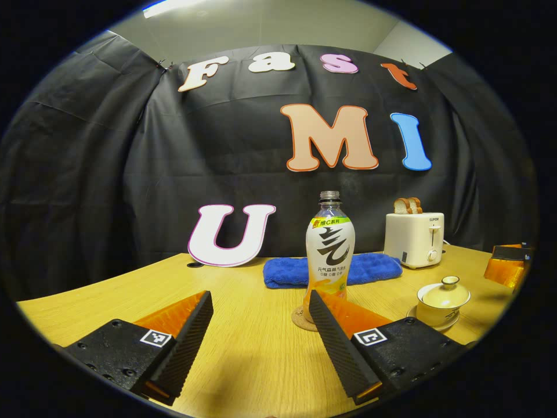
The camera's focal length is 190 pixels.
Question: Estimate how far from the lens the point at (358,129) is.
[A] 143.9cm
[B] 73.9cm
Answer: B

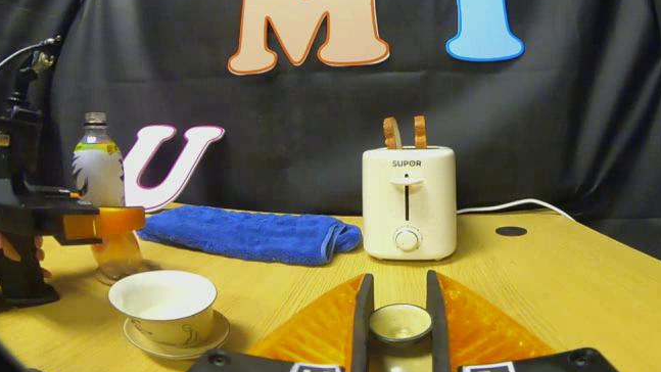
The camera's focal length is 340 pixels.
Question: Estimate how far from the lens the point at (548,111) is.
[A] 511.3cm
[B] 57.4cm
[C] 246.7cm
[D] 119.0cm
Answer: B

